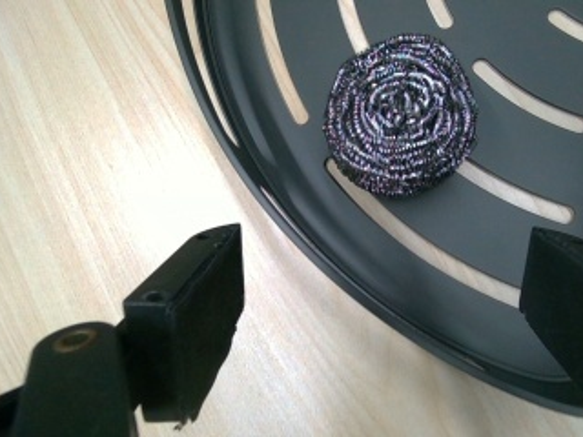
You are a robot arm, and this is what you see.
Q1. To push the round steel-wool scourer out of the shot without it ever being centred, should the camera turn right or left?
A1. Left.

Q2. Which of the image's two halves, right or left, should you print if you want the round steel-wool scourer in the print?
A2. Right.

